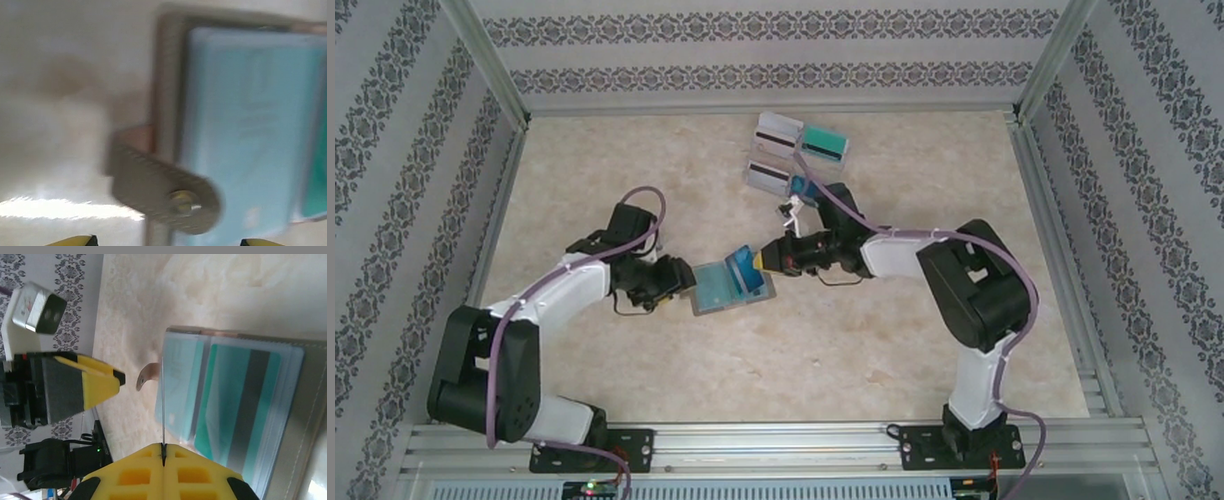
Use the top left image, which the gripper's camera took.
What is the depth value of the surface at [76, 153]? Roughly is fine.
about 12 cm
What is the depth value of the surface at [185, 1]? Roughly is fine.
about 12 cm
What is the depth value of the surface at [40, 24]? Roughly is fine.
about 10 cm
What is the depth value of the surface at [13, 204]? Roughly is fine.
about 11 cm
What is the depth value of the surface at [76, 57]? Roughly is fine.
about 11 cm
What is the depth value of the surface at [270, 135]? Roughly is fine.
about 14 cm
